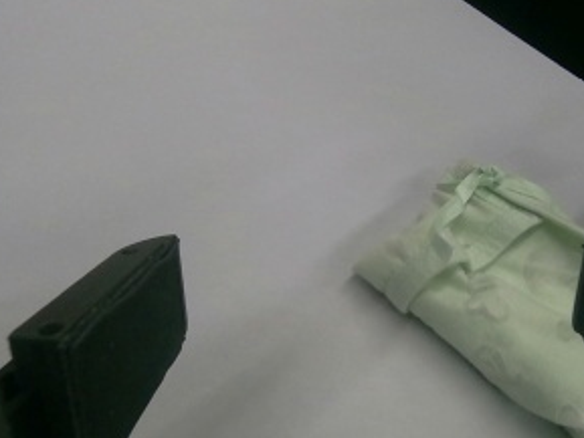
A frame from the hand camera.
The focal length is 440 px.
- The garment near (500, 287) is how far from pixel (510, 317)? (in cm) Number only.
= 1.3
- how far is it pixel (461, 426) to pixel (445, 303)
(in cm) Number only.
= 4.4
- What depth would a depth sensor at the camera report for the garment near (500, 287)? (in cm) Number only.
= 17.0
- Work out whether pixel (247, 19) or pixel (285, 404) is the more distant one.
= pixel (247, 19)
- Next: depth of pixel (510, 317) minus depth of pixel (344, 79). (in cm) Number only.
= -12.8
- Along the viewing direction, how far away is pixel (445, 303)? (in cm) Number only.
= 16.4
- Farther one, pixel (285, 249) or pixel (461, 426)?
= pixel (285, 249)
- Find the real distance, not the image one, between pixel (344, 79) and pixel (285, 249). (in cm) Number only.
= 15.4
